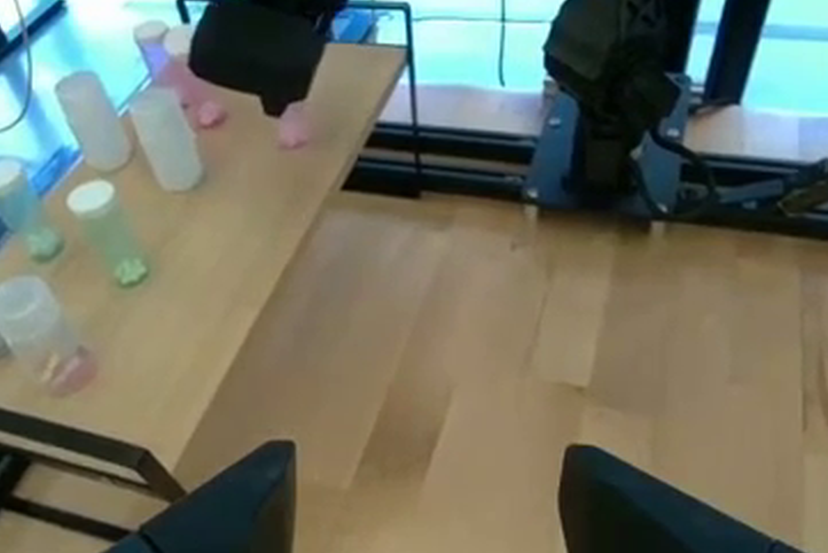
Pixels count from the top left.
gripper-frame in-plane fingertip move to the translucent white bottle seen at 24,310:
left 17.9 cm, then down 4.9 cm
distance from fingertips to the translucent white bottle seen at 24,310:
31.4 cm
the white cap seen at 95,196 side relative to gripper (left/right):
left
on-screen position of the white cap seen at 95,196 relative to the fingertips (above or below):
above
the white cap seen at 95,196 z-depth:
41.0 cm
